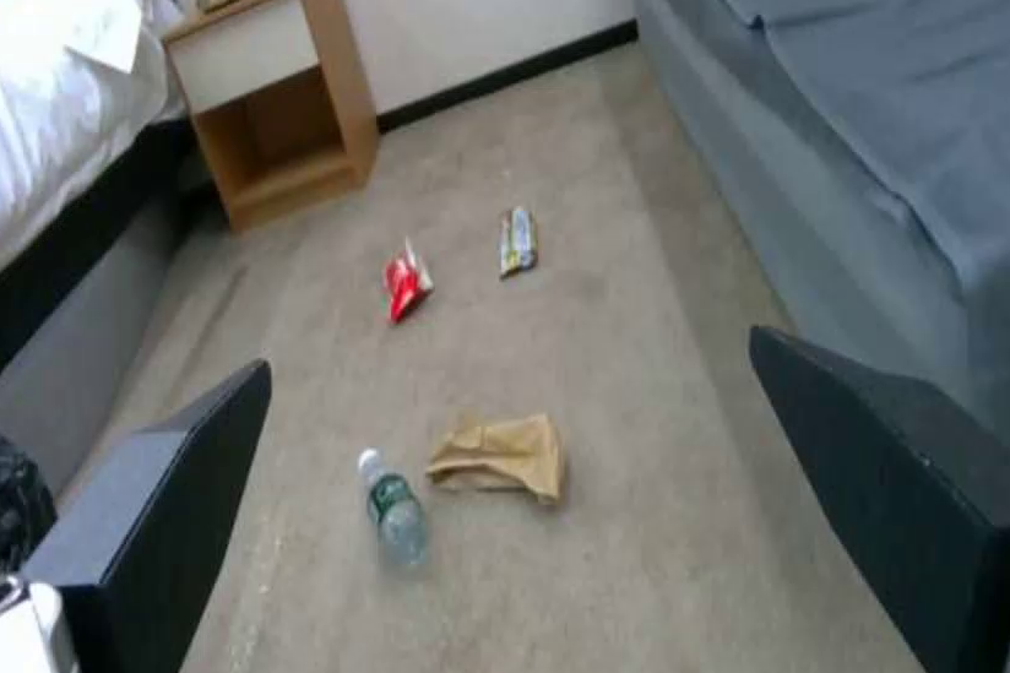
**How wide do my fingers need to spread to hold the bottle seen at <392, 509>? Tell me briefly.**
55 millimeters or so.

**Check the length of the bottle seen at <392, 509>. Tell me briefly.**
Maybe 154 millimeters.

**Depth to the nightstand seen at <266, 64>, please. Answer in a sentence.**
The nightstand seen at <266, 64> sits about 1539 millimeters away.

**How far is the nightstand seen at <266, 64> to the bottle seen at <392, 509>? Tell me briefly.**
About 1120 millimeters.

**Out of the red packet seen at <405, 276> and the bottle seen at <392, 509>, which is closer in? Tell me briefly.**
The bottle, by the look of it.

